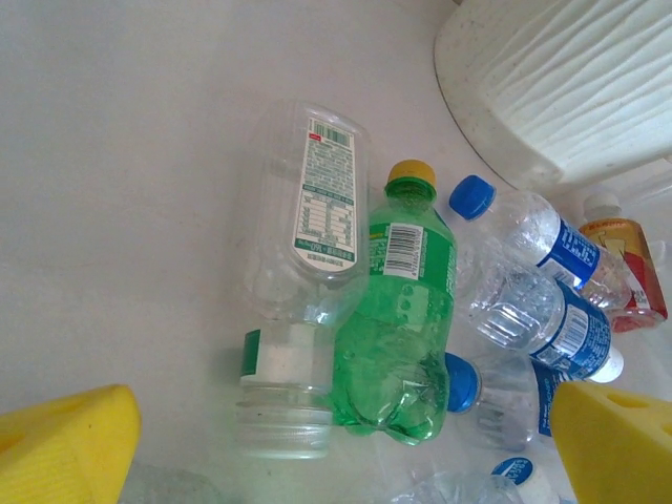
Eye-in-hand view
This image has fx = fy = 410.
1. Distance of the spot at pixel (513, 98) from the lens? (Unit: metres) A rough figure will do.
0.33 m
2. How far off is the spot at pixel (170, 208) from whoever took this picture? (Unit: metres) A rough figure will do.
0.21 m
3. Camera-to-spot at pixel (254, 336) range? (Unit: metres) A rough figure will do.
0.17 m
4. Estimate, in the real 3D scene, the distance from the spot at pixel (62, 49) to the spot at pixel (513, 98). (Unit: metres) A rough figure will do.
0.30 m
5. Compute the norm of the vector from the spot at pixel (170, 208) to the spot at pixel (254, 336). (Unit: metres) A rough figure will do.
0.08 m
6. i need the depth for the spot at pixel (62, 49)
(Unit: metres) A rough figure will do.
0.21 m
